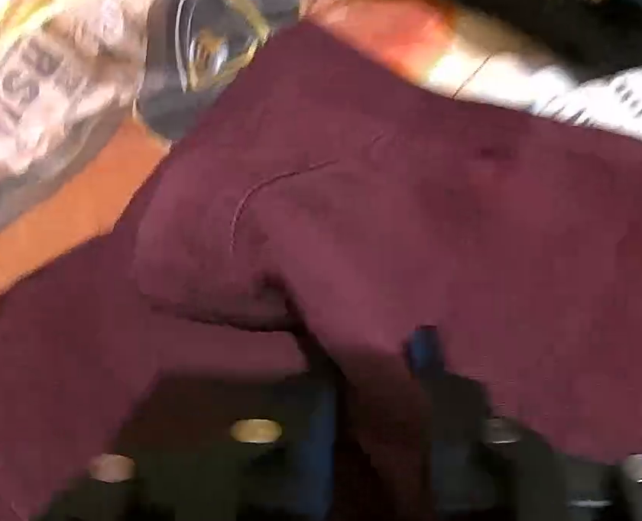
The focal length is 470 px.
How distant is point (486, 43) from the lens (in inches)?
8.74

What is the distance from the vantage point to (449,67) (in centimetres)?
21.4

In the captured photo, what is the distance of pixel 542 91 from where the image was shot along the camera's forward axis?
0.209m

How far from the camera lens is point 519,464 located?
0.065 metres

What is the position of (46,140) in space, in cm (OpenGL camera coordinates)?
(-15.4, 6.3, -22.4)

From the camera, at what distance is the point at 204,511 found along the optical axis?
0.197 feet

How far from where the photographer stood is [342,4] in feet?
0.745

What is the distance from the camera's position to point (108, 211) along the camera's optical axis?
0.208 meters

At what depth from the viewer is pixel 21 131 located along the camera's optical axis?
0.725 feet

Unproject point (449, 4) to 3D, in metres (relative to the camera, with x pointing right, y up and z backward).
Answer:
(0.070, 0.144, -0.231)

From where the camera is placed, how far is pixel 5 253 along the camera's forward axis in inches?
7.50

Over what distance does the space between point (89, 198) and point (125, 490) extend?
18.4 cm

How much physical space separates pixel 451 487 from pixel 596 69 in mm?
229

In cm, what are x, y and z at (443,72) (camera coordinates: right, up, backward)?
(5.9, 9.2, -21.3)
